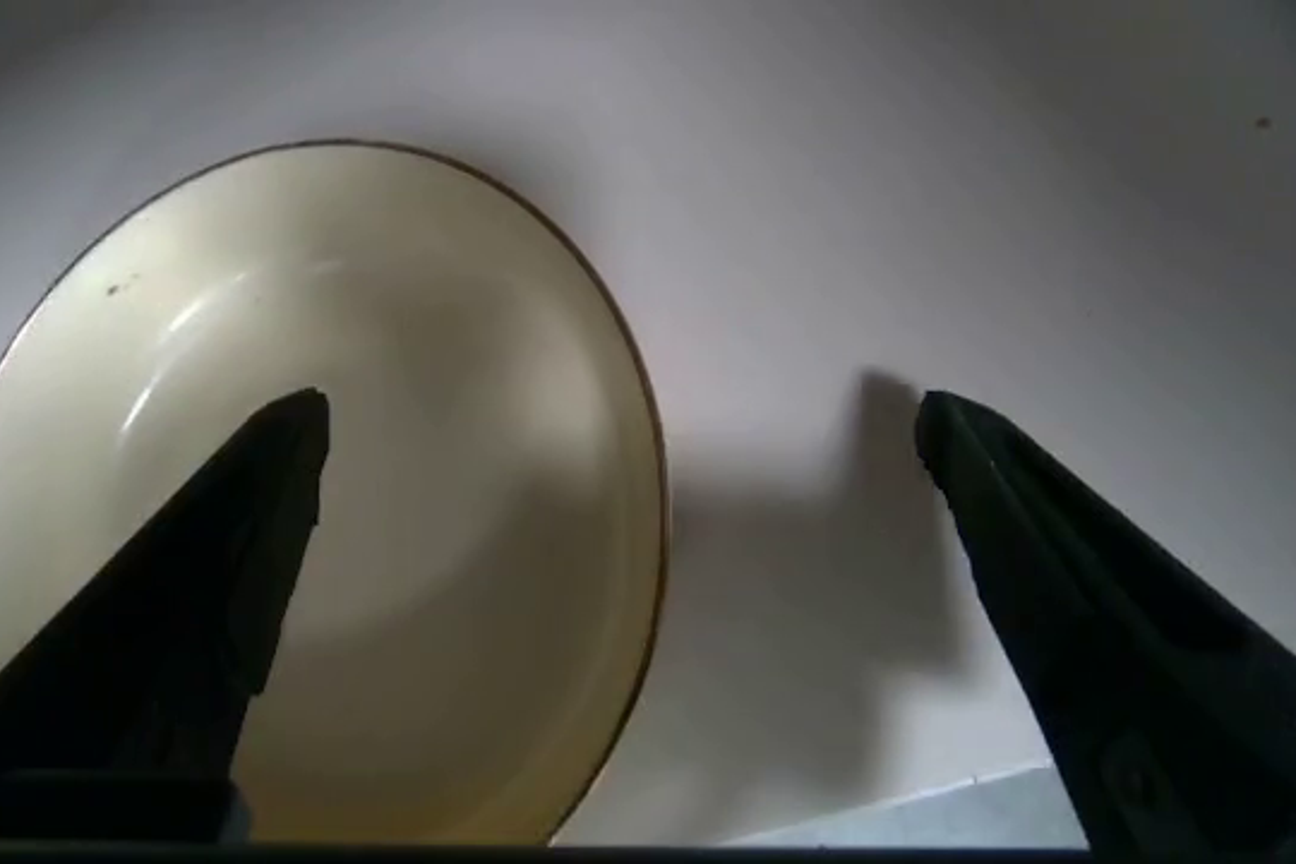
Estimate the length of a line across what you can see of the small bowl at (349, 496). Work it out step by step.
True size: about 14.7 cm
Endpoints: (2, 365), (657, 613)
Apparent size = sqrt((657 - 2)^2 + (613 - 365)^2) = 700 px
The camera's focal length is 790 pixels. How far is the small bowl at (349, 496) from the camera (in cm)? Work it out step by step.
Depth = focal length * true size / apparent size = 790 * 14.7 / 700 = 16.6 cm
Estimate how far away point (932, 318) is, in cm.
15.8
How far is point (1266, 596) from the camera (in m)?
0.131
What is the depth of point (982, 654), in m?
0.142
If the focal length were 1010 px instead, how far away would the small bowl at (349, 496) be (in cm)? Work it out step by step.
Depth = focal length * true size / apparent size = 1010 * 14.7 / 700 = 21.2 cm
